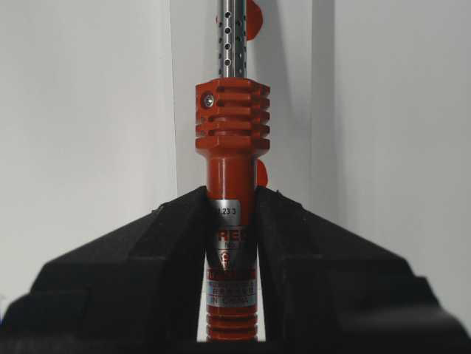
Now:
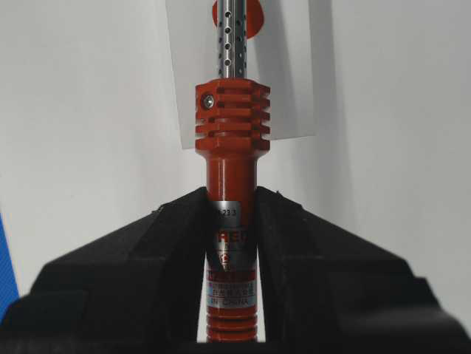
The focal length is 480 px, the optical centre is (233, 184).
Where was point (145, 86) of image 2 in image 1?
hidden
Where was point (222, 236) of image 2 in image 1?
moved
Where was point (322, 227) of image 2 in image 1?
on the gripper
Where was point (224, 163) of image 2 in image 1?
moved
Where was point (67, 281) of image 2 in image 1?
on the gripper
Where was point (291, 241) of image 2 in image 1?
on the gripper
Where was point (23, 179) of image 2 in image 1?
hidden
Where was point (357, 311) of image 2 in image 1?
on the gripper
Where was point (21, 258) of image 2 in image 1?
out of view
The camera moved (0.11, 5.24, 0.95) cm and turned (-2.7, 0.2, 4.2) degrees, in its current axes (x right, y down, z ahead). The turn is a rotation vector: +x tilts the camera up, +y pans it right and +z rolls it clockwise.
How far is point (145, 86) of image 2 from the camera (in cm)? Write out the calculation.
Same point in image 1: hidden, so can't triangulate
Estimated depth ≈ 20.7 cm
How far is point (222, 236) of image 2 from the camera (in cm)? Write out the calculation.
Same point in image 1: it moved, so can't triangulate
Estimated depth ≈ 14.9 cm
